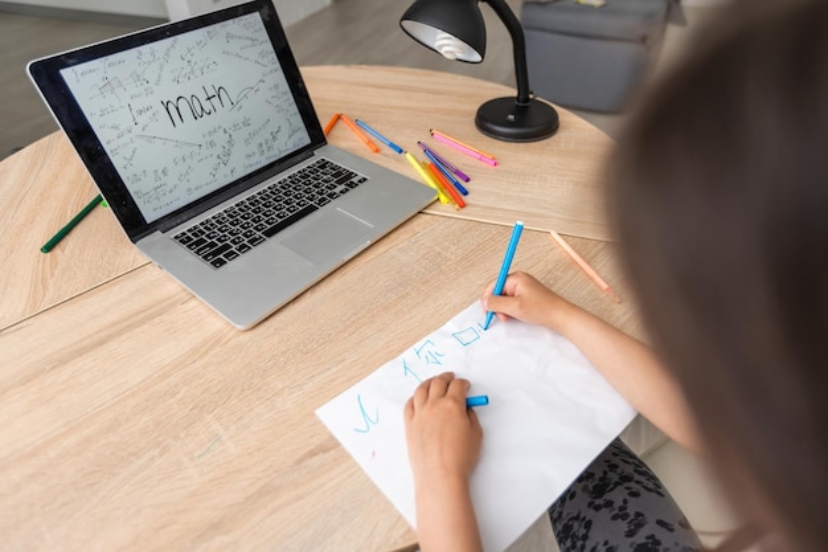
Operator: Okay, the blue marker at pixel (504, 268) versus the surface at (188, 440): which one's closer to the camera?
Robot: the surface at (188, 440)
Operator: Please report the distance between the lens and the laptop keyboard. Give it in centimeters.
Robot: 103 cm
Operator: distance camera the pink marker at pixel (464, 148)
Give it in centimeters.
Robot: 117 cm
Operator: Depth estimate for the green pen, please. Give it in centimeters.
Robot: 104 cm
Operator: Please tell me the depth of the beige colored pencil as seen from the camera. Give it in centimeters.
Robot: 94 cm
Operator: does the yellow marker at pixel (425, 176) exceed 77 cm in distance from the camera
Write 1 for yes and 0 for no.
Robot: 1
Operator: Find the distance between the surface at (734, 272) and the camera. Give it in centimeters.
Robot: 48 cm
